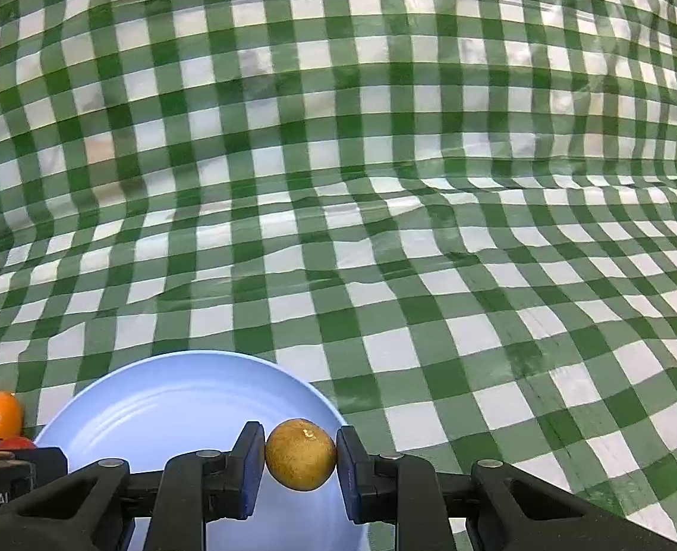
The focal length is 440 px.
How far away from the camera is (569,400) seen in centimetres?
26.2

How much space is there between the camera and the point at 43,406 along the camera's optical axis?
26.2 cm

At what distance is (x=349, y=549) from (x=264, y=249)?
27.8 cm

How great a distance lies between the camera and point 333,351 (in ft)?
0.98

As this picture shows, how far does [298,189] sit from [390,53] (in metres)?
0.19

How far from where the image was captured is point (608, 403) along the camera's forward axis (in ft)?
0.84

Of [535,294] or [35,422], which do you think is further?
[535,294]

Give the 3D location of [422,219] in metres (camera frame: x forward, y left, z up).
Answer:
(0.416, -0.080, 0.054)

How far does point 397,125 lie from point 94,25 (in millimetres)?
354

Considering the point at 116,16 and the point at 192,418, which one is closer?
the point at 192,418

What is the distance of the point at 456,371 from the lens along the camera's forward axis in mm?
287

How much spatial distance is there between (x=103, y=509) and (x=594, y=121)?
64.2 cm

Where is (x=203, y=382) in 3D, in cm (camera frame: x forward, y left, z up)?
(26.5, 8.5, -6.7)

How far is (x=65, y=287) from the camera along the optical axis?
369 mm

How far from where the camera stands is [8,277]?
0.38m

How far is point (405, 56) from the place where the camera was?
450 mm

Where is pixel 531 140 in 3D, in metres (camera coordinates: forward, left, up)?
(0.507, -0.244, 0.175)

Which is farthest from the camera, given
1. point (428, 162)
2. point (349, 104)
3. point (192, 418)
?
point (428, 162)

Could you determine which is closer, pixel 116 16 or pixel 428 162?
pixel 116 16

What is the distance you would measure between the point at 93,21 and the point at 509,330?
49.4cm

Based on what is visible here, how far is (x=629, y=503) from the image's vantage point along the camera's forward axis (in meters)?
0.20

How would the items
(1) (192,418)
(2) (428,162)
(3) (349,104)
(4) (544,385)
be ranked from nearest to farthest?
1. (1) (192,418)
2. (4) (544,385)
3. (3) (349,104)
4. (2) (428,162)

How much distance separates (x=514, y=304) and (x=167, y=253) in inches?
12.26
